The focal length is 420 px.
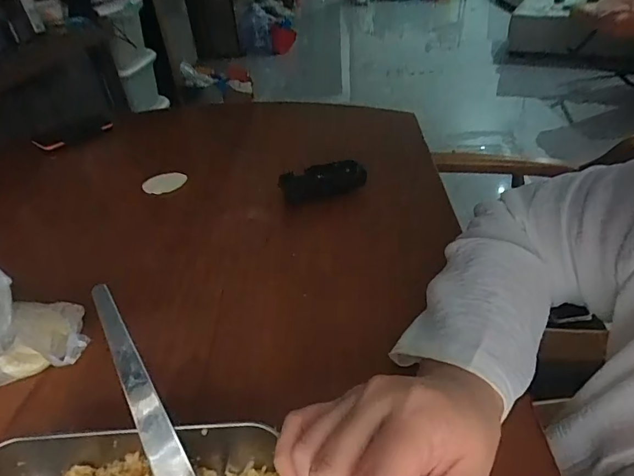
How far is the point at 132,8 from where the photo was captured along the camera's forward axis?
1371mm

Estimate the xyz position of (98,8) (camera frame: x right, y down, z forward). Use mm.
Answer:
(-696, -731, 1342)

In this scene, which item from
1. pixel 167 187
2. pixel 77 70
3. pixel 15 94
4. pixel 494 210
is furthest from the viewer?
pixel 77 70

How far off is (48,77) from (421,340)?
3.860 ft

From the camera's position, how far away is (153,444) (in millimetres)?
255

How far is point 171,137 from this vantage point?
1023 millimetres

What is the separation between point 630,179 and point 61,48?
4.284 ft

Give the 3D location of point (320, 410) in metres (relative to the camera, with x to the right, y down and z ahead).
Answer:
(0.002, 0.092, 0.224)

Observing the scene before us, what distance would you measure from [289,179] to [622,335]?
0.38m

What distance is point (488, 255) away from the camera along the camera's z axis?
1.109 feet

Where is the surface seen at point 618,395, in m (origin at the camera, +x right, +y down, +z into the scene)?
(0.196, 0.102, 0.273)

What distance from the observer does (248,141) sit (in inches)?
39.48

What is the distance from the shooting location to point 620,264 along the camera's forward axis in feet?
0.92

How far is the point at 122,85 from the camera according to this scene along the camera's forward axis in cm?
138.6

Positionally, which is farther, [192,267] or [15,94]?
[15,94]

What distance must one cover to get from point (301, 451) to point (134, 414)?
4.83 inches

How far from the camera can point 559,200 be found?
13.68 inches

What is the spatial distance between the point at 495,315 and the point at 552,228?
0.349 ft

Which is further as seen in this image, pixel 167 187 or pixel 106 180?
pixel 106 180

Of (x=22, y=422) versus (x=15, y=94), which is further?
(x=15, y=94)

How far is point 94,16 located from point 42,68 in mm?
349

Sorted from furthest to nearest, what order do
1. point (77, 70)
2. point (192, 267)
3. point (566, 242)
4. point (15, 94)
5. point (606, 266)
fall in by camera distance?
point (77, 70) → point (15, 94) → point (192, 267) → point (566, 242) → point (606, 266)

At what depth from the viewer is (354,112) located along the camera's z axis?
35.73 inches
